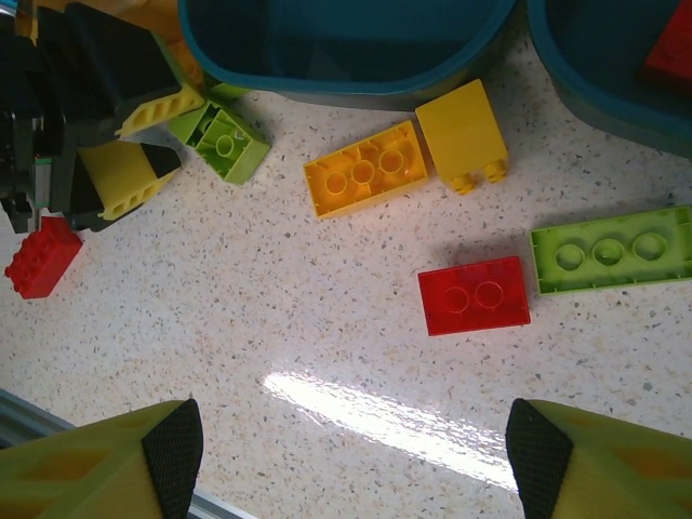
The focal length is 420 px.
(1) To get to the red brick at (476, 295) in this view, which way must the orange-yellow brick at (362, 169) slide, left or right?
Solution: right
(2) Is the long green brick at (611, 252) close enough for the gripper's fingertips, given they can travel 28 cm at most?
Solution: yes
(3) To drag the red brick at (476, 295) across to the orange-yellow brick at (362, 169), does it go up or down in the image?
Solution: up
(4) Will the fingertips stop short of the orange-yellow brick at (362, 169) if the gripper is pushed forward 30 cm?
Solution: no
